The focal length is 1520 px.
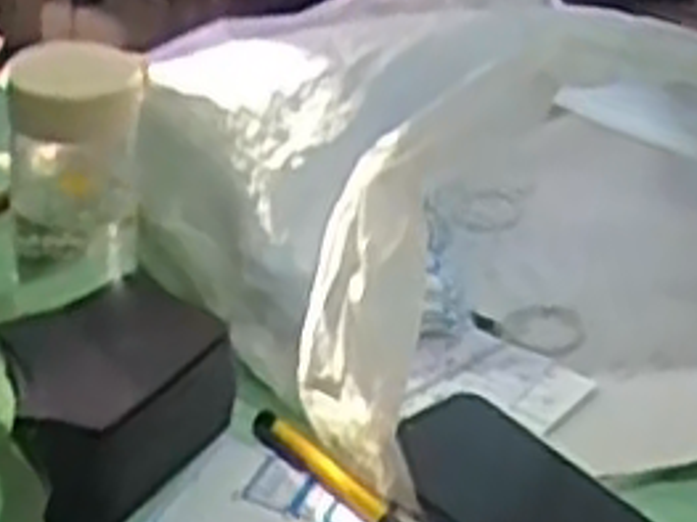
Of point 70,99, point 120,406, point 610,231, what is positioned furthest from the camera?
point 610,231

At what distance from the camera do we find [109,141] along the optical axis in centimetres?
70.7

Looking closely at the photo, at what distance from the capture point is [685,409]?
0.73m

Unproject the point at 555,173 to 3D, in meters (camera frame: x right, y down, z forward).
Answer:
(0.115, -0.049, 0.846)

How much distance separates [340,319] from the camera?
0.68m

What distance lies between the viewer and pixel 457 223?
0.88 m

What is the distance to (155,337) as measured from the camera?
655 millimetres

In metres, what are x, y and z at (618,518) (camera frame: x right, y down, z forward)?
(0.122, 0.116, 0.688)

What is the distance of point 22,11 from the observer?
2.55 m

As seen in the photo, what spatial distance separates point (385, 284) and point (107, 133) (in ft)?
0.49

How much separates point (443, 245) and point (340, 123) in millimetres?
201

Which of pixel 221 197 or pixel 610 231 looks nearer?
pixel 221 197

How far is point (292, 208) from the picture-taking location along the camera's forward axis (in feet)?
2.31

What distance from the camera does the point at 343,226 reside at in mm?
688

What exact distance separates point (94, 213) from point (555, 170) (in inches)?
10.40

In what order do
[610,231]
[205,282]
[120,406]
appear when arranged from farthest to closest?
[610,231] > [205,282] > [120,406]

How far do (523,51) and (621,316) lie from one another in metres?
0.17

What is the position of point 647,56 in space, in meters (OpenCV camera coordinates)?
(0.138, -0.094, 0.696)

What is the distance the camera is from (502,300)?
2.852 ft

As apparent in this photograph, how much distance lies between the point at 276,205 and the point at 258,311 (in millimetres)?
66

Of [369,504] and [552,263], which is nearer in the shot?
[369,504]

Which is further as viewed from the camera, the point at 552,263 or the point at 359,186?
the point at 552,263

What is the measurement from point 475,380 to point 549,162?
157 millimetres
